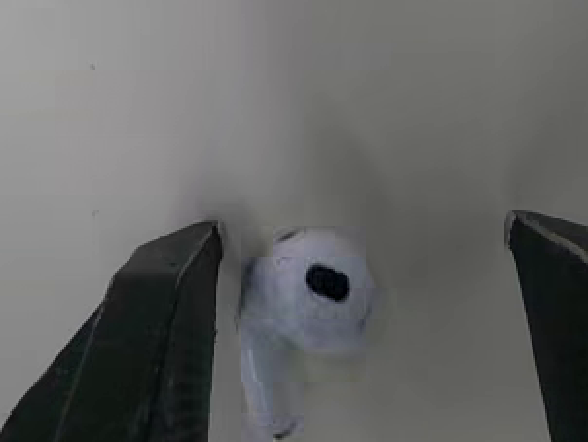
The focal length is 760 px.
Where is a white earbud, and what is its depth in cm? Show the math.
Location: (310, 294)
Edges: (241, 328), (365, 340)
Size in pixels = √((365 − 241)² + (340 − 328)²) = 125 px
Physical size ≈ 1.7 cm
Depth = focal length × physical size / size in pixels = 760 × 1.7 / 125 = 10.3 cm
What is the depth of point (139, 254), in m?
0.090
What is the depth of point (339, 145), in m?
0.100
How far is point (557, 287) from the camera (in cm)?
8.5
